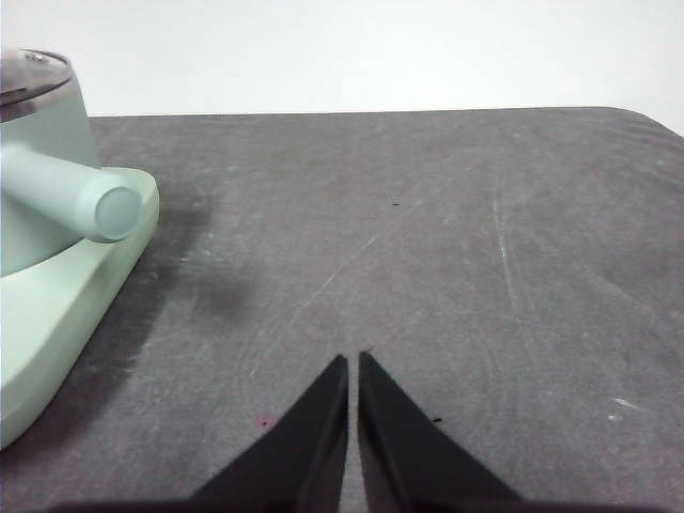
From the camera's point of view, how much farther is the surface at (401, 193) than the surface at (417, 453)? (in centimeters)
39.9 centimeters.

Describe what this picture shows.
A mostly empty, scuffed dark grey tabletop is seen from a gripper camera, with a pale green appliance with a thick handle partly in view on the left and dark gripper fingers at the bottom.

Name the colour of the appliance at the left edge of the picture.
The appliance is a pale mint green.

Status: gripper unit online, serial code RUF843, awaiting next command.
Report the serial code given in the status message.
RUF843

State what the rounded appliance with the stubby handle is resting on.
On the tabletop

Camera-to-steamer located at (43, 192) range? (in centimeters)
22.6 centimeters.

Could you estimate how much farther the surface at (274, 162) is from the camera than the surface at (662, 385)? (in centimeters)
27.0 centimeters.

